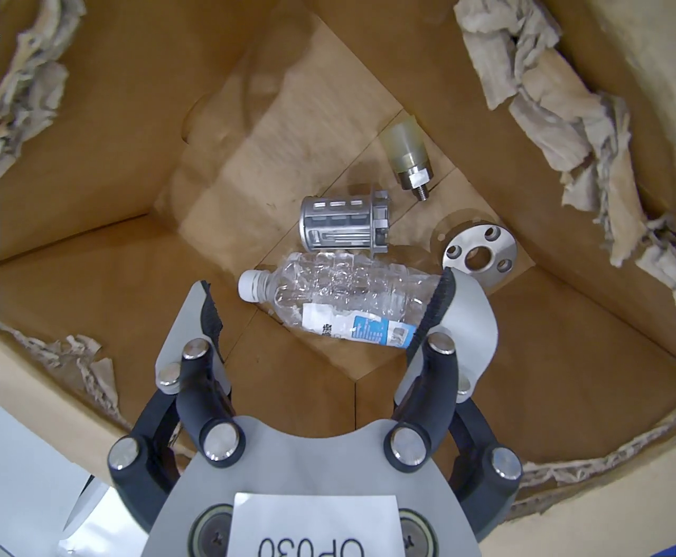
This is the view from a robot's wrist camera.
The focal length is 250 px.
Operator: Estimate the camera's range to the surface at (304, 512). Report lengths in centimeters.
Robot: I'd say 11.1 centimetres.
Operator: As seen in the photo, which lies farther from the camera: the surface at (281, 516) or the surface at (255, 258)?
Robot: The surface at (255, 258) sits farther back.
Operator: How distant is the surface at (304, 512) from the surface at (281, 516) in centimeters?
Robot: 1.0 centimetres or so.
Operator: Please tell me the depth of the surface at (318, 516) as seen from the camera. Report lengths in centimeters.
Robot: Depth: 11.0 centimetres.
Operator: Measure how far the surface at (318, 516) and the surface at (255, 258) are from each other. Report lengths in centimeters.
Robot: They're about 52.3 centimetres apart.
